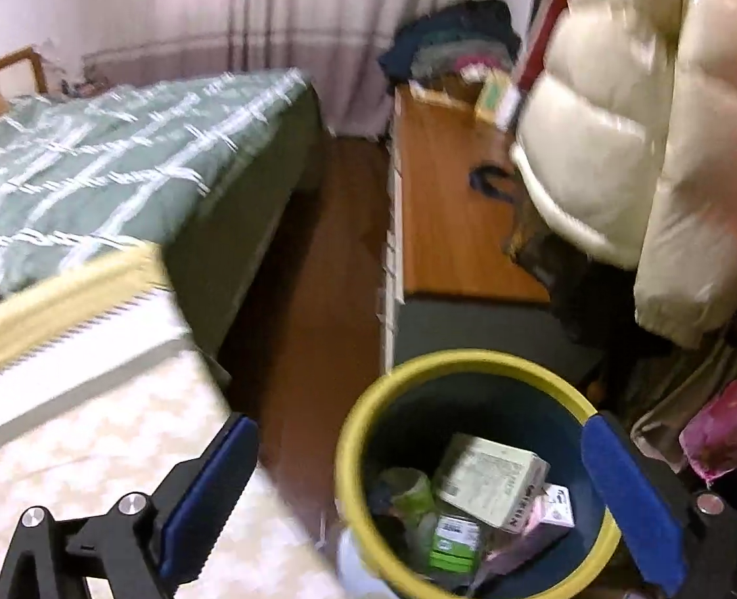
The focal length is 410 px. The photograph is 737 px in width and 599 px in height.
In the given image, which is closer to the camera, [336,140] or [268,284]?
[268,284]

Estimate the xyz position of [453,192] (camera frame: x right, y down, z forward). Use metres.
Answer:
(0.197, -0.254, 0.918)

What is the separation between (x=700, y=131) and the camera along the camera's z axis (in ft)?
0.627

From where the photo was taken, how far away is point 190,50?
240.2cm

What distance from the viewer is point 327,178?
233.6 cm

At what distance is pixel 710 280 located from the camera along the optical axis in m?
0.218

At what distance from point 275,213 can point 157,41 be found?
2.296 metres

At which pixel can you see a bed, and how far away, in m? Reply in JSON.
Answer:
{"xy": [91, 172], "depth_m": 0.931}

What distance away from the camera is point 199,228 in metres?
0.857

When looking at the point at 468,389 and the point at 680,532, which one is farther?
the point at 468,389

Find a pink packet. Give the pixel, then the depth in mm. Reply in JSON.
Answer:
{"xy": [541, 517], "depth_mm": 293}

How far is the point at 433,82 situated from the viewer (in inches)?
70.57

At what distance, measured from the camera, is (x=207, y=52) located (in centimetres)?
242.6

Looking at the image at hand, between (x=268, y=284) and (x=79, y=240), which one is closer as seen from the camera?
(x=79, y=240)

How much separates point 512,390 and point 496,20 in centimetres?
238.2

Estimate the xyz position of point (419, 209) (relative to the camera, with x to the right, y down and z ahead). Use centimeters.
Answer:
(10.6, -19.1, 84.1)

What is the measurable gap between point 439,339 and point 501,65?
1722 millimetres

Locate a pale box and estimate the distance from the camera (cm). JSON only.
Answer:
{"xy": [489, 477], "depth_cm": 34.2}

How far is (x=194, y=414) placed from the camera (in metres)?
0.241

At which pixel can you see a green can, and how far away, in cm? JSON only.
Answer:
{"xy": [454, 543], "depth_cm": 32.5}

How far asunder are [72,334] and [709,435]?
553 mm

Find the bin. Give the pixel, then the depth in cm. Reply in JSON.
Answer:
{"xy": [354, 454], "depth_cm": 27.9}
